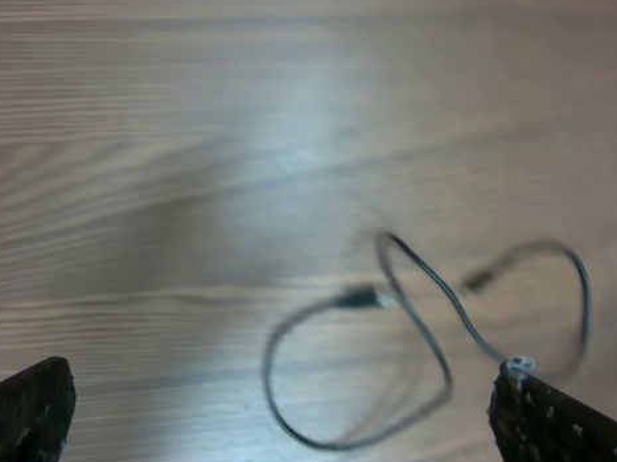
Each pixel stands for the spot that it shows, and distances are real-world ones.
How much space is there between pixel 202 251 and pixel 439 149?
0.714 ft

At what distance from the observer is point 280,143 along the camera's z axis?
1.143ft

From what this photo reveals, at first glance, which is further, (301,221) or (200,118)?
(301,221)

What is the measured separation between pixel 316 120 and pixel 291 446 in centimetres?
28.1

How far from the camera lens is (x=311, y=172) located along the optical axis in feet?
1.17

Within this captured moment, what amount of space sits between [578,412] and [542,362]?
15.51 inches

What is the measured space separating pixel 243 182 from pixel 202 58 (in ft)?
0.33

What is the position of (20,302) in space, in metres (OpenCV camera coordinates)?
(-0.224, 0.056, 0.321)

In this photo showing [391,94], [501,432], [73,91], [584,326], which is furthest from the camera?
[584,326]

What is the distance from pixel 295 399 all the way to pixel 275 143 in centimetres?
21.9

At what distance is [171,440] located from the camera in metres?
0.35

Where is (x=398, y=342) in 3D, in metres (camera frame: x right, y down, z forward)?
(0.079, 0.099, 0.383)

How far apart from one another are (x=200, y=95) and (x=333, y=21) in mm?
123

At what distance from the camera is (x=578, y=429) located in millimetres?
70

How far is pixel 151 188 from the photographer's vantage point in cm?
33.2

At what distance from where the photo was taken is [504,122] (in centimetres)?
38.3

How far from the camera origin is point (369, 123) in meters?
0.36

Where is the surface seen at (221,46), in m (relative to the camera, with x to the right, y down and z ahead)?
(-0.069, -0.145, 0.333)

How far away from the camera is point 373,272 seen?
1.223ft

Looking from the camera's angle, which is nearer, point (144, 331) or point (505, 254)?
point (144, 331)

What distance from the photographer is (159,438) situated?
0.35m

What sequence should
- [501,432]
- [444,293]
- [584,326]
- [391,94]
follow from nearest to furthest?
[501,432] → [391,94] → [444,293] → [584,326]

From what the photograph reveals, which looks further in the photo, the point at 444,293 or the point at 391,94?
the point at 444,293
